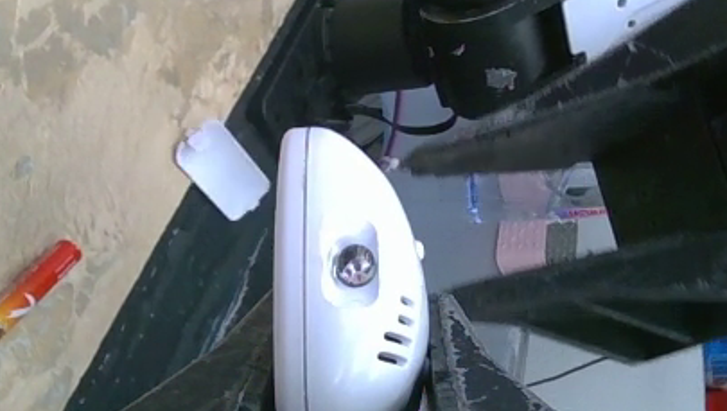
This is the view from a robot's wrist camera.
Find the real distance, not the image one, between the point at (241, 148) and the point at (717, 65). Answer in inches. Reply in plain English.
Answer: The segment joining the point at (241, 148) and the point at (717, 65) has a length of 10.2 inches.
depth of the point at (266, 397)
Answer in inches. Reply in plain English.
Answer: The scene depth at the point at (266, 397) is 4.0 inches.
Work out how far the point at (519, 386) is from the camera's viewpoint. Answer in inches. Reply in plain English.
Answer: The range from the camera to the point at (519, 386) is 4.2 inches.
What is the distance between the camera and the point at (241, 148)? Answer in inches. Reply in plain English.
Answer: From the look of it, the point at (241, 148) is 16.0 inches from the camera.
